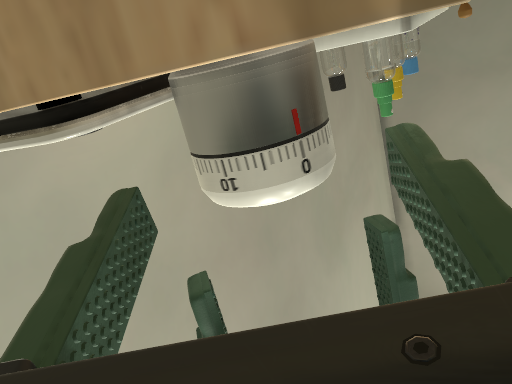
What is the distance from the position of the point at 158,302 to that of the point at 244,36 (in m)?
0.517

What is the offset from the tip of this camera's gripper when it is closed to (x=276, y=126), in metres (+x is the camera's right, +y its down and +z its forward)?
(0.005, -0.021, 0.014)

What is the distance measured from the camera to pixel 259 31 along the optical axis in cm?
13.3

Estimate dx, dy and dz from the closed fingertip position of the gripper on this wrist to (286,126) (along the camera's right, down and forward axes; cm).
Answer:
(0.9, -2.1, 1.5)

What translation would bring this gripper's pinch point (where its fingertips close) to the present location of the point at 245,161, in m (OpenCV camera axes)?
(-0.007, -0.008, 0.018)

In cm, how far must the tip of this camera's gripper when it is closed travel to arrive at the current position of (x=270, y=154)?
2.0

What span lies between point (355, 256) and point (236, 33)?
1.233 m

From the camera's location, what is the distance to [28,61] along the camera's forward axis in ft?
0.598

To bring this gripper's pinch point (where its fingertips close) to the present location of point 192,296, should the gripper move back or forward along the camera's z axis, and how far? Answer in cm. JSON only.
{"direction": "forward", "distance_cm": 4.9}

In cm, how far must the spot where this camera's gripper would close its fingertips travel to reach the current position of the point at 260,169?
1.9

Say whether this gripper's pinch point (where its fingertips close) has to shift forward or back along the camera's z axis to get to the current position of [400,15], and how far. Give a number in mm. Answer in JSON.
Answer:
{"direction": "back", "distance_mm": 38}

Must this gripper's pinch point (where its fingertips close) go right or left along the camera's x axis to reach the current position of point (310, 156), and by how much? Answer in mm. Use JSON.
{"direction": "right", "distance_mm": 19}

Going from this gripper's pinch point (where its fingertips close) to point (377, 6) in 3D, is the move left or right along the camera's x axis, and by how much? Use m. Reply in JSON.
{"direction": "right", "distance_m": 0.029}

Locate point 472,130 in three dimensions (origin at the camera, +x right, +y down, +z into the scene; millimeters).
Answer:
(718, -204, 1492)

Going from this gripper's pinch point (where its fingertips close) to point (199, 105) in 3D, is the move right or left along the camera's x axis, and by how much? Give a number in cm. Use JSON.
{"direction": "left", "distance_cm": 2.4}

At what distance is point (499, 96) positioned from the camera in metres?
1.417

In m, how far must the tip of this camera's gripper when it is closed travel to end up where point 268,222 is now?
0.719

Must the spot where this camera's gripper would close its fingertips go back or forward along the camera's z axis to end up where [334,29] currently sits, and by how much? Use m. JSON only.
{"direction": "back", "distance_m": 0.029}

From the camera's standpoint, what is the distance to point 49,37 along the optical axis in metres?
0.172

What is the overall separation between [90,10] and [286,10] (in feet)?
0.245
